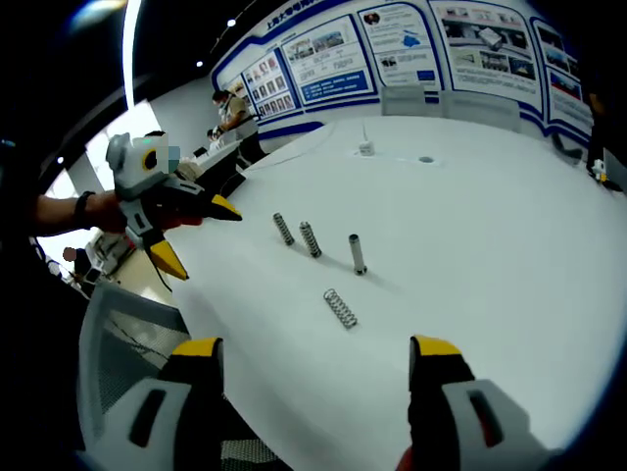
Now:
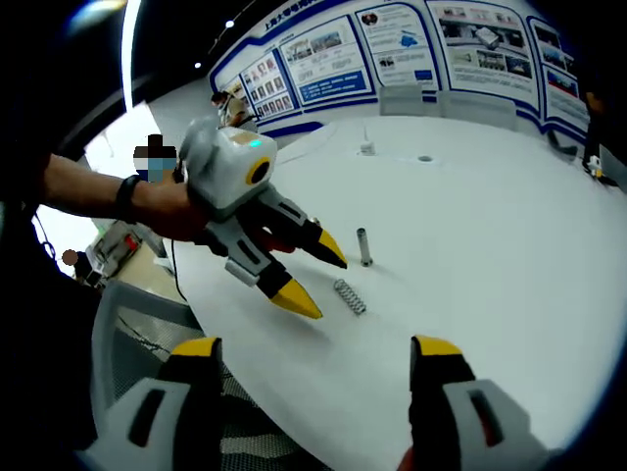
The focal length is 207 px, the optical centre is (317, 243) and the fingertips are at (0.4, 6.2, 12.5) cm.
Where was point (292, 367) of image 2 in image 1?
[285, 378]
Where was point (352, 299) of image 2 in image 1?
[342, 312]
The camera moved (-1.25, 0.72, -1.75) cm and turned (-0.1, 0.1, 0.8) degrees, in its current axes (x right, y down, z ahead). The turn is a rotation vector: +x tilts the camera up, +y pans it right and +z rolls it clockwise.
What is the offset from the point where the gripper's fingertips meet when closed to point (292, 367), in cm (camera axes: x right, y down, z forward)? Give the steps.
Same point in image 1: (285, 378)
Lens distortion: too large to triangulate
Depth ≈ 19.8 cm
Right of the camera ≈ -2.8 cm
Down from the camera ≈ 13.8 cm
Offset = (right, down, depth) − fingertips = (-2.8, 13.8, 19.8) − (0.4, 6.2, 12.5) = (-3.2, 7.6, 7.3) cm
If I closed now, would that point be between the fingertips? no
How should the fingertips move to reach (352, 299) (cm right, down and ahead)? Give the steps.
Same point in image 1: (342, 312)
Lens distortion: small
Without the rotation = (342, 312) rotated by (0.1, -0.1, -0.8) degrees = (343, 311)
Parallax in y = 311 − 299 = 12 px
Pixels from centre = 311 − 243 = 68 px
Depth = (focal length × move down − pixels from centre × move ahead) ÷ parallax = (207 × 0.72 − 68 × (-1.75)) ÷ 12 = (149.04 − (-119)) ÷ 12 = 268.04 ÷ 12 = 22.3 cm
Right of the camera ≈ 3.9 cm
Down from the camera ≈ 6.3 cm
Offset = (right, down, depth) − fingertips = (3.9, 6.3, 22.3) − (0.4, 6.2, 12.5) = (3.5, 0.1, 9.8) cm
If I closed now, would that point be between the fingertips? no
